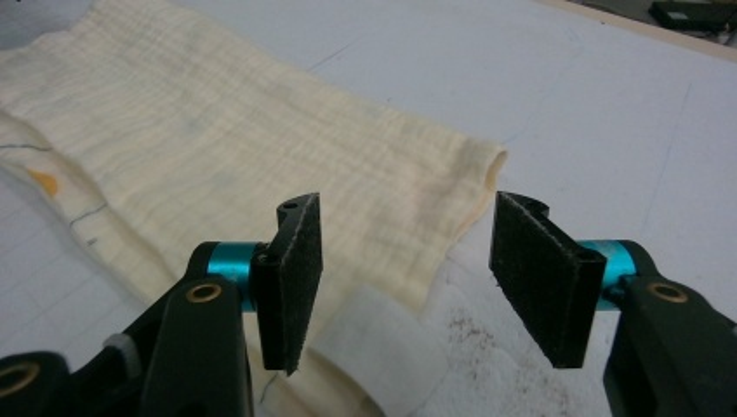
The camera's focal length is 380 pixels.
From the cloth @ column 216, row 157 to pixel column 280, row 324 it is 14.7 cm.
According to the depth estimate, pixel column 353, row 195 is 18.1 cm from the camera.
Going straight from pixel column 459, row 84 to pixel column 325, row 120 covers 9.1 cm.
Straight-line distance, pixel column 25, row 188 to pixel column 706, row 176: 34.2 cm.
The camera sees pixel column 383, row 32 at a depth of 28.0 cm.
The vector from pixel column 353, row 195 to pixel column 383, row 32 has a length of 16.0 cm.
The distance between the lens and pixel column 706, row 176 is 19.5 cm.
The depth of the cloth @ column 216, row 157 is 19.6 cm.
